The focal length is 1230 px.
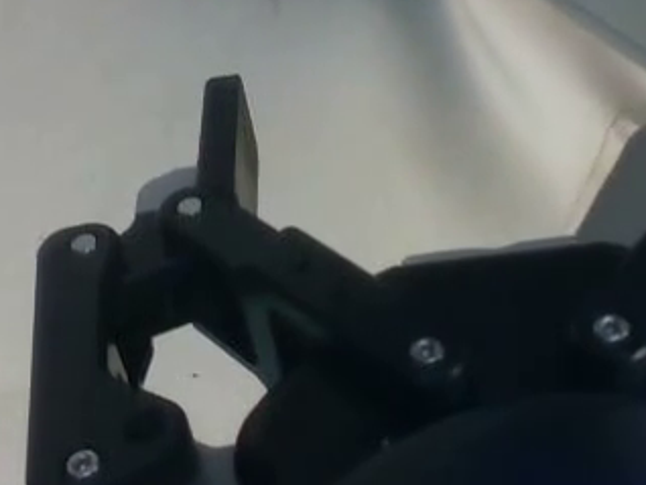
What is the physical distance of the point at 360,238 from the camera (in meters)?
0.705

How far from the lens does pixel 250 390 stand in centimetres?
73.0

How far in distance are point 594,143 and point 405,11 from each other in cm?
18.0

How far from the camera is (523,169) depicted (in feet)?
2.368

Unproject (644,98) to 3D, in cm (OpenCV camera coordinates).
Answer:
(18.4, -8.2, 71.3)

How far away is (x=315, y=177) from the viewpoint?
666 millimetres

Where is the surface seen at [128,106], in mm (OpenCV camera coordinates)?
(-93, -66, 592)

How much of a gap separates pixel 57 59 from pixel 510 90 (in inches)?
9.90

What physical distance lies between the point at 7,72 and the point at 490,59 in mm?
254

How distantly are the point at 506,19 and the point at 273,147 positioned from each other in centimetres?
14.0

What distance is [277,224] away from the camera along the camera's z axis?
0.670 m

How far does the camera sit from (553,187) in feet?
2.442

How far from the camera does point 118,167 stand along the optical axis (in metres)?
0.609

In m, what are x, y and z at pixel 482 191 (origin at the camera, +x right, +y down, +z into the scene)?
(0.093, -0.030, 0.721)

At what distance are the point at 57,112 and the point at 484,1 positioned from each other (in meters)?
0.224

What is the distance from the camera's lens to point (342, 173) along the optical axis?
0.672 meters

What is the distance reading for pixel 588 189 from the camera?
764 mm
